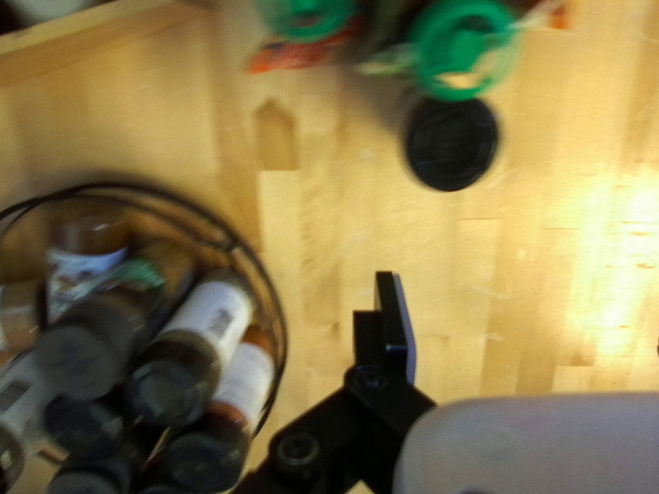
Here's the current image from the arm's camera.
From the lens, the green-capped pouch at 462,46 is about 15.2 centimetres away.
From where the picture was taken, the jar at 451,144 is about 21.4 centimetres away.
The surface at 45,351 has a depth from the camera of 23.2 centimetres.
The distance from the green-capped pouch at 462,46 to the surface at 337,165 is 18.0 centimetres.
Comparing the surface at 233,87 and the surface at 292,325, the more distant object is the surface at 292,325.
